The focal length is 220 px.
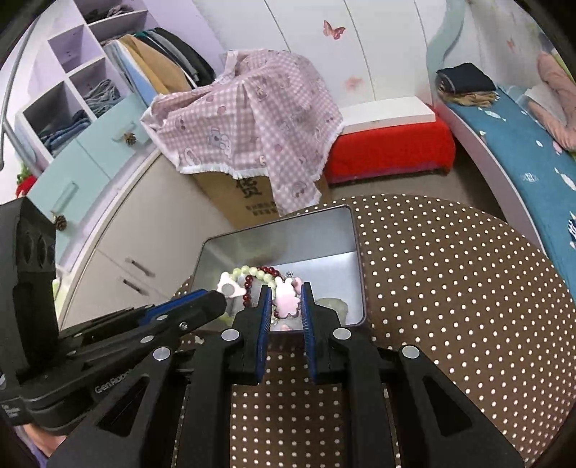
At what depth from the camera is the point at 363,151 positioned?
3.389ft

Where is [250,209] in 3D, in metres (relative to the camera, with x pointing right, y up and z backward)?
(-0.152, 0.141, -1.002)

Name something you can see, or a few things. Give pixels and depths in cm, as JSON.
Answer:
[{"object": "pale pink bear-shaped charm", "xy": [286, 301], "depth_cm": 12.5}]

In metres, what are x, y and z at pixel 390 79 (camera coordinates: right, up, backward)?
(0.626, 0.948, -0.946)

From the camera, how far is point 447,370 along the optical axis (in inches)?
4.51

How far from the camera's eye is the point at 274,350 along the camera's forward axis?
18.5 cm

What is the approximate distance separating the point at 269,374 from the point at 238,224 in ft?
3.253

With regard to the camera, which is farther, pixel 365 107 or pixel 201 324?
pixel 365 107

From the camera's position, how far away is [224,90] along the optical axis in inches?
21.59

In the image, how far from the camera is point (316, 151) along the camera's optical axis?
869 millimetres

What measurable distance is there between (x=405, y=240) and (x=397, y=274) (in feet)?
0.127

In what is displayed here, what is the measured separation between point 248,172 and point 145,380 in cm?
70.6

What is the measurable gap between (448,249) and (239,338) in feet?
0.654

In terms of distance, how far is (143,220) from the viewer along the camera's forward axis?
2.220 feet

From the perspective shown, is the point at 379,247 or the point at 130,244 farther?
the point at 130,244

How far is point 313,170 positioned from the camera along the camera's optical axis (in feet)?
2.669

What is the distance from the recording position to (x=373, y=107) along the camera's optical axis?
1024 mm

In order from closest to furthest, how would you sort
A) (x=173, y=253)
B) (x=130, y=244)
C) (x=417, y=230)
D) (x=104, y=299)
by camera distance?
(x=417, y=230), (x=104, y=299), (x=130, y=244), (x=173, y=253)
